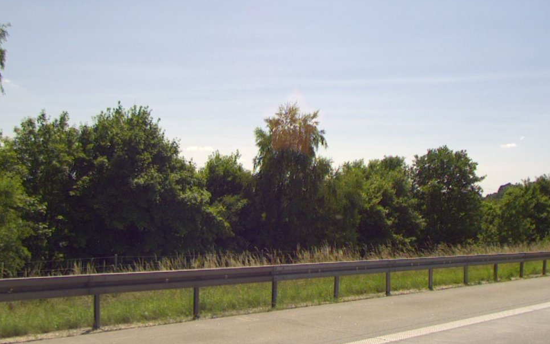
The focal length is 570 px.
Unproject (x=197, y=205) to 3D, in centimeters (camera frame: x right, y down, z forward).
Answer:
(-462, 191, 3370)

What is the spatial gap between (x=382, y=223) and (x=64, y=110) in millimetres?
25359

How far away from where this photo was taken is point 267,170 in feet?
129

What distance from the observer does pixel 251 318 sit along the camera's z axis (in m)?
9.27

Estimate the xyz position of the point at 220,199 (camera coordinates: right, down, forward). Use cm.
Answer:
(-367, 172, 3742)

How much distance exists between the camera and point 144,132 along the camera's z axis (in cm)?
3427

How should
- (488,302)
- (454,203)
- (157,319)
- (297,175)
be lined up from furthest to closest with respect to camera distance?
(454,203) > (297,175) > (488,302) > (157,319)

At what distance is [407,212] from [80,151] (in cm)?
3133

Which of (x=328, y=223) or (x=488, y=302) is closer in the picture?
(x=488, y=302)

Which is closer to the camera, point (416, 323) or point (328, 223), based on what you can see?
point (416, 323)

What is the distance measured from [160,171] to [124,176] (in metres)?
4.31

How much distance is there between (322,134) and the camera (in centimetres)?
3902

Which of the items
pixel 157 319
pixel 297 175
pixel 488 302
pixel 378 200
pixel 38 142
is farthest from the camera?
pixel 378 200

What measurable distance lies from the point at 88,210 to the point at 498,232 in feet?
111

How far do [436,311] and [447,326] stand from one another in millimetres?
1557

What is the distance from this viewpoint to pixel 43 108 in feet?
113

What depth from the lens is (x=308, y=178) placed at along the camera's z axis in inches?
1504

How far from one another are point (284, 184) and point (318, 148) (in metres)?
3.28

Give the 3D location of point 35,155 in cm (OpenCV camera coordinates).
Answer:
(-1483, -103, 3415)

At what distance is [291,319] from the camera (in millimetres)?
9293

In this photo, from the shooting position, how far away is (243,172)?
39325mm

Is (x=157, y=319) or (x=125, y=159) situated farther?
(x=125, y=159)

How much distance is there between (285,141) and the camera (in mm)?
38146
